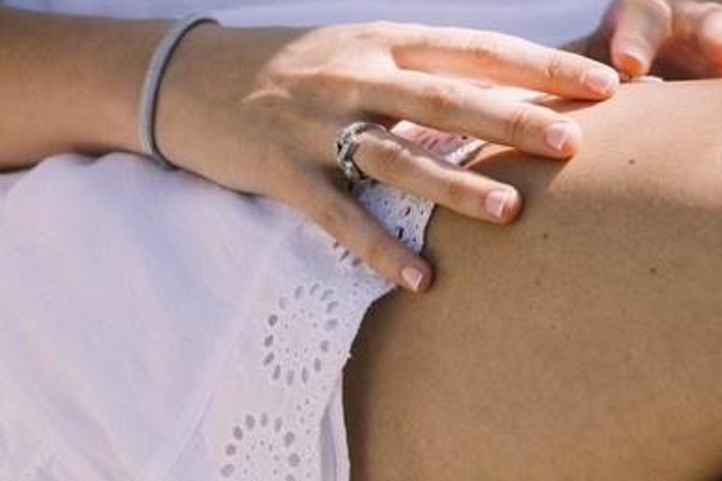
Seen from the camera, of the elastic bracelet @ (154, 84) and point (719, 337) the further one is the elastic bracelet @ (154, 84).
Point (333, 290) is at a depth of 79.0 centimetres.
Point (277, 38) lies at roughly 85.2 centimetres from the camera.
